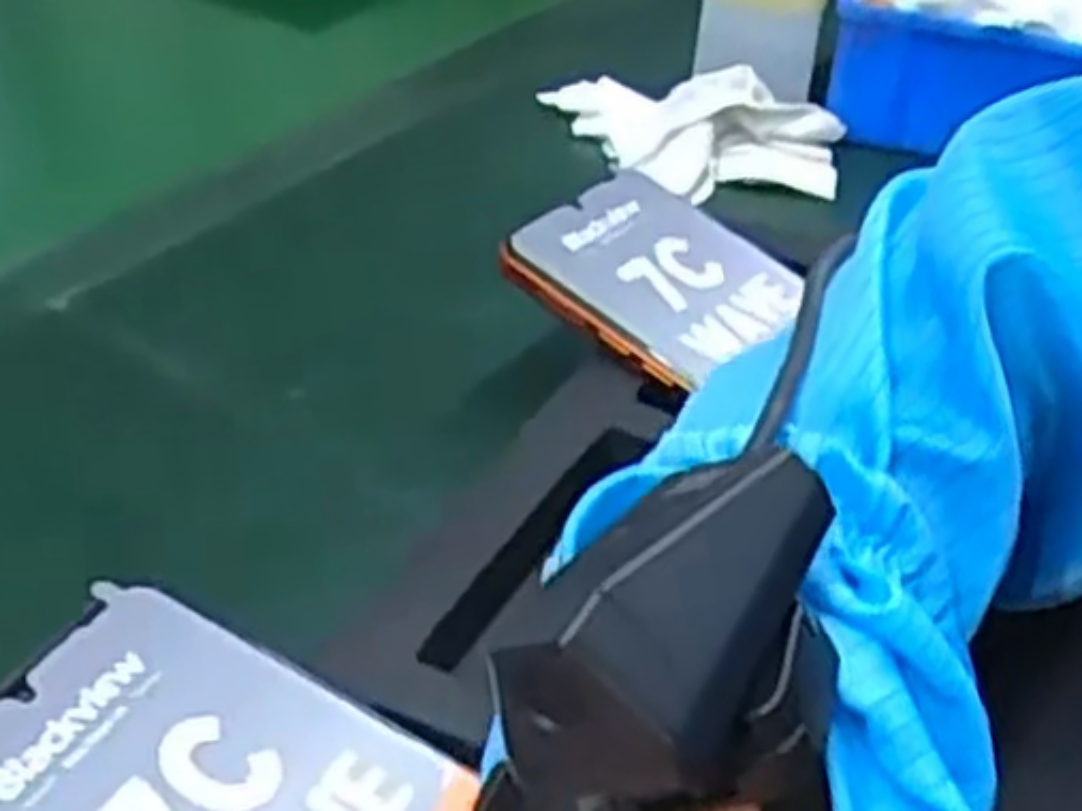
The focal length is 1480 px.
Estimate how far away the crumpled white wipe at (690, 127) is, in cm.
60.1
